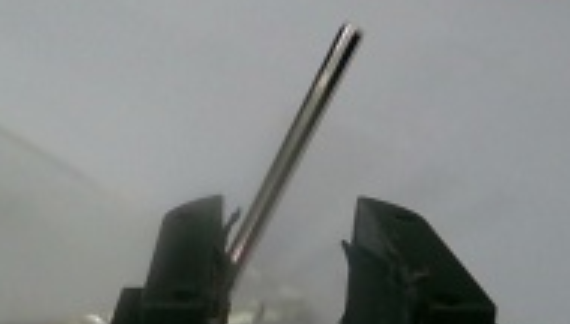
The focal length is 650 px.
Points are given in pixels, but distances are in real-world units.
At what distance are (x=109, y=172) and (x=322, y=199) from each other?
0.067 metres

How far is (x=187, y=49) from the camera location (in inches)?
9.75

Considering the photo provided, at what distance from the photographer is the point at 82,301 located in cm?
16.9

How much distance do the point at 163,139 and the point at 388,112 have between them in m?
0.074

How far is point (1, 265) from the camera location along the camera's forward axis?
177 mm

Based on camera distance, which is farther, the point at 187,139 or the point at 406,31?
the point at 406,31

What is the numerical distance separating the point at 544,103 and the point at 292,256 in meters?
0.103

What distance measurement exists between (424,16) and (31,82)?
149 mm

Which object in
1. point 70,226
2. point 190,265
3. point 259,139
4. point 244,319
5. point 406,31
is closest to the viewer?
point 190,265

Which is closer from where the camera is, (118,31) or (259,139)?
(259,139)

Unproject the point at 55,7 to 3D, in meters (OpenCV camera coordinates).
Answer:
(-0.096, -0.064, 0.271)

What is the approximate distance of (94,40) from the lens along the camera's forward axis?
0.253 meters

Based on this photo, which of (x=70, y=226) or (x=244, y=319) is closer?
(x=244, y=319)

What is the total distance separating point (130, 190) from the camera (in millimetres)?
197

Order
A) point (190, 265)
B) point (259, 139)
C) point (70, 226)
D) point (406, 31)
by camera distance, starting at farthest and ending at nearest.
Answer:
point (406, 31) > point (259, 139) > point (70, 226) > point (190, 265)

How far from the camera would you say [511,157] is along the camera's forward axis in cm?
20.5

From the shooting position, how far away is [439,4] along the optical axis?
10.42 inches

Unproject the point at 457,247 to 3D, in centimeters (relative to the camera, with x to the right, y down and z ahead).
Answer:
(4.6, 2.4, 18.1)

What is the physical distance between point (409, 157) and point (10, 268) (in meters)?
0.123

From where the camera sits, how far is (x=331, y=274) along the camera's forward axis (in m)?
0.174

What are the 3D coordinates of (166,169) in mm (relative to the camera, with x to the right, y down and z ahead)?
(-37, 3, 203)

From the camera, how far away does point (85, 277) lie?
6.84 inches

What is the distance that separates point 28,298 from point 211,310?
0.371ft
